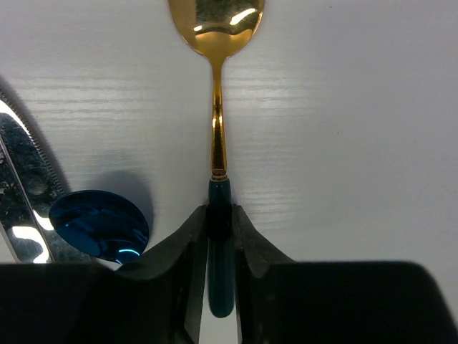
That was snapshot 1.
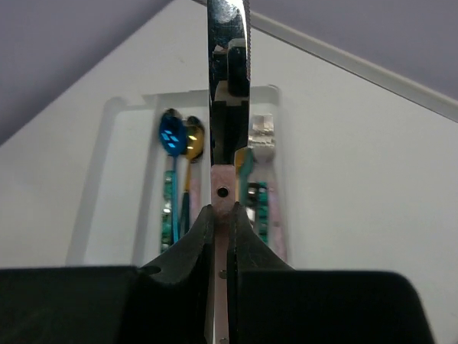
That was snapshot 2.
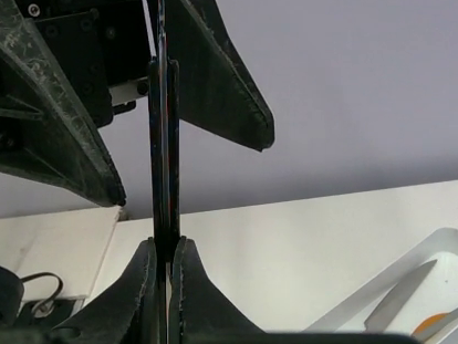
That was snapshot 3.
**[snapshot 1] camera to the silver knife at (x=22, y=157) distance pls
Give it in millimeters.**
About 127 mm

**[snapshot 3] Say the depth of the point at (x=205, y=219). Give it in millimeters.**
About 609 mm

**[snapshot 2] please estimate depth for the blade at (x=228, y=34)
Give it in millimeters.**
About 121 mm

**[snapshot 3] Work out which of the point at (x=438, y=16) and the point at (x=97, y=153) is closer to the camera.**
The point at (x=97, y=153)

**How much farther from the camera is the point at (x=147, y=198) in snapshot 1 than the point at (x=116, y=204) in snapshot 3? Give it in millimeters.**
20 mm

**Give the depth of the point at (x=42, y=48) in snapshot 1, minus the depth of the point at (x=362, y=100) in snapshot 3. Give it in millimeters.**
-434 mm

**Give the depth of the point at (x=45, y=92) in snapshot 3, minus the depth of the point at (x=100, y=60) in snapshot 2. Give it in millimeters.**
-442 mm

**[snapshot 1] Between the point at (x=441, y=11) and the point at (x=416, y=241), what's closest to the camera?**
The point at (x=441, y=11)

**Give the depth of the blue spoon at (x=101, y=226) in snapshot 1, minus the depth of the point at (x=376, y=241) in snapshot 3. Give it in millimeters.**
-385 mm

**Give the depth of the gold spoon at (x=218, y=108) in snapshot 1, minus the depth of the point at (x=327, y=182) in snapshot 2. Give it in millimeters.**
-266 mm

